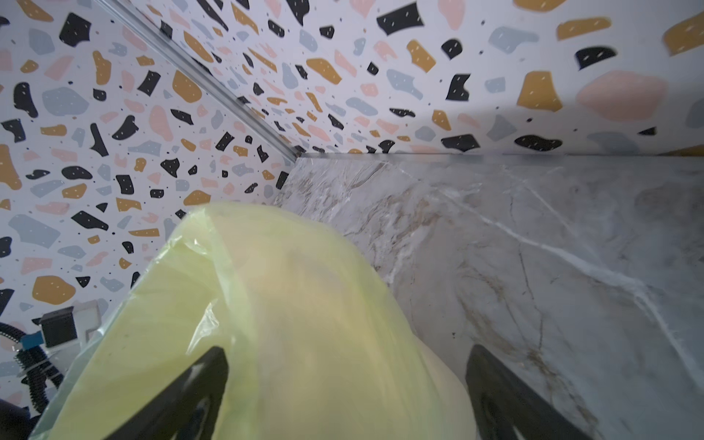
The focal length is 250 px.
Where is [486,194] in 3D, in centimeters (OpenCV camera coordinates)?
(18.8, -3.0, 33.0)

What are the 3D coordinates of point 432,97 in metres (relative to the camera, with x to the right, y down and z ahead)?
(0.118, -0.156, 0.340)

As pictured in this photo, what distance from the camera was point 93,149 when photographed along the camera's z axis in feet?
1.716

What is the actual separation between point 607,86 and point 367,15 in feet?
0.810

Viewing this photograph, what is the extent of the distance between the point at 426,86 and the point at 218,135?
0.556 m

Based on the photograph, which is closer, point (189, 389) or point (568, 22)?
point (189, 389)

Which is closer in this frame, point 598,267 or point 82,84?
point 598,267

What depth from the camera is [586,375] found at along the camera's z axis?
20.7 cm

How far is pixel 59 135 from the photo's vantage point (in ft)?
1.610

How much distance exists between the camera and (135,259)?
60.1 cm

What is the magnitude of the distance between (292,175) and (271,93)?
22.4 centimetres

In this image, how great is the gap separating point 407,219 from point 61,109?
694 millimetres

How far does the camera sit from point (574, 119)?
27.0 centimetres

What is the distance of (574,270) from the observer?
0.242 meters

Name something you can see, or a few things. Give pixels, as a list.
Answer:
- cream bin [267,323]

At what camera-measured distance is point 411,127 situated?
0.416 metres

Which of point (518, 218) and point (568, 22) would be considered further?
point (518, 218)

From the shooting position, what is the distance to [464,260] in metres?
0.311
